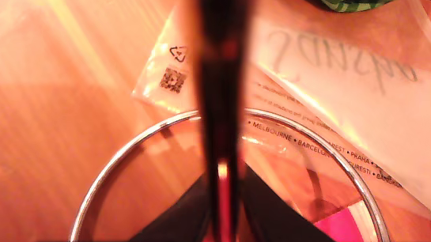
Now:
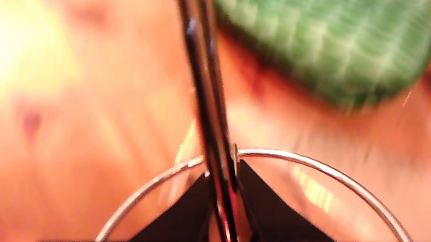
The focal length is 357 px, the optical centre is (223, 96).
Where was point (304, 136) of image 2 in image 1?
[291, 42]
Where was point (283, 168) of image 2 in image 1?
[267, 75]
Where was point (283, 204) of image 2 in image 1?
on the gripper
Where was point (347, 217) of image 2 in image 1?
[329, 124]
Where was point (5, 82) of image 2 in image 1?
out of view
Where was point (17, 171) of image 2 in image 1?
out of view
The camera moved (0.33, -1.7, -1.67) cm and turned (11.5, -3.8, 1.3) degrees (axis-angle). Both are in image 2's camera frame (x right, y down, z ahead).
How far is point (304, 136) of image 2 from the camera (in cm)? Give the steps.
Same point in image 1: (291, 42)
Lens distortion: small
With the camera's turn undone = (291, 42) rotated by (-11.5, 3.8, -1.3) degrees = (315, 112)
Shift in y = 112 − 136 = -24 px
Pixels from centre = 112 − 96 = 16 px
Depth = (focal length × move down − pixels from centre × move ahead) ÷ shift = (357 × (-1.7) − 16 × (-1.67)) ÷ (-24) = (-606.9 − (-26.72)) ÷ (-24) = -580.18 ÷ (-24) = 24.2 cm
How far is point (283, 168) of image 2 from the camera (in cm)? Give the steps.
Same point in image 1: (267, 75)
Lens distortion: small
With the camera's turn undone = (267, 75) rotated by (-11.5, 3.8, -1.3) degrees = (292, 146)
Shift in y = 146 − 168 = -22 px
Pixels from centre = 146 − 96 = 50 px
Depth = (focal length × move down − pixels from centre × move ahead) ÷ shift = (357 × (-1.7) − 50 × (-1.67)) ÷ (-22) = (-606.9 − (-83.5)) ÷ (-22) = -523.4 ÷ (-22) = 23.8 cm
